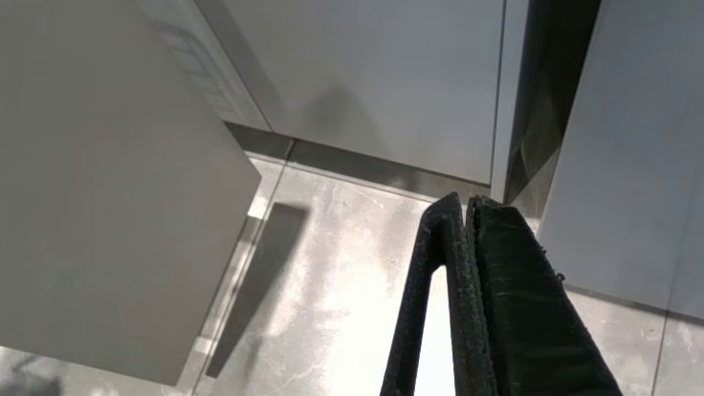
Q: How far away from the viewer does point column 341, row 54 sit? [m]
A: 0.631
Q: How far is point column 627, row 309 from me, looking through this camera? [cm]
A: 81.8
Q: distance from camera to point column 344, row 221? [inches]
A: 35.5
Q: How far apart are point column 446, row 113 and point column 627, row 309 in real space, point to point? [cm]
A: 40.7
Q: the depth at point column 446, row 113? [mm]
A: 657
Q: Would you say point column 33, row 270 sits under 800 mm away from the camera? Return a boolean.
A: true
